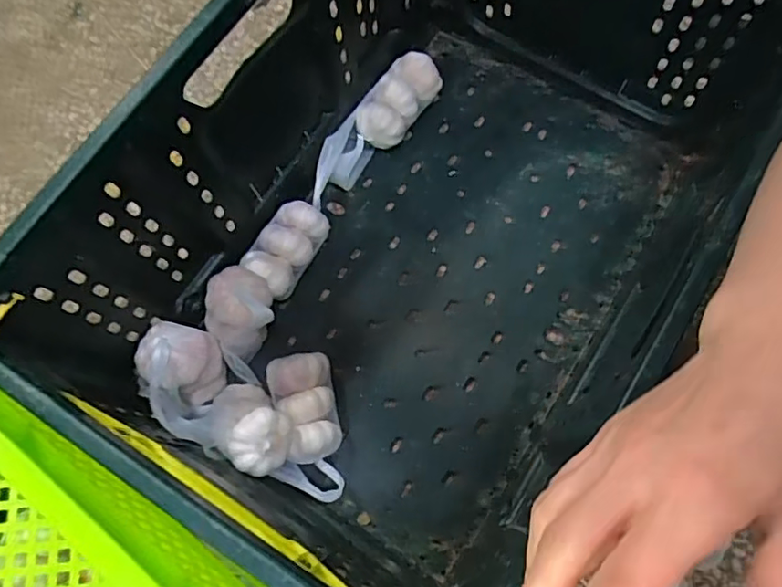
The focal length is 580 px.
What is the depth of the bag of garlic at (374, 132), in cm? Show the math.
Edges: (433, 61), (311, 200)
Actual span ≈ 21.7 cm
Span in pixels = √((433 − 311)² + (200 − 61)²) = 185 px
Distance = focal length × actual span ÷ span in pixels = 580 × 21.7 ÷ 185 = 68.0 cm
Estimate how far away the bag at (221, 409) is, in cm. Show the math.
Edges: (143, 337), (274, 471)
Actual span ≈ 18.1 cm
Span in pixels = √((274 − 143)² + (471 − 337)²) = 187 px
Distance = focal length × actual span ÷ span in pixels = 580 × 18.1 ÷ 187 = 56.1 cm
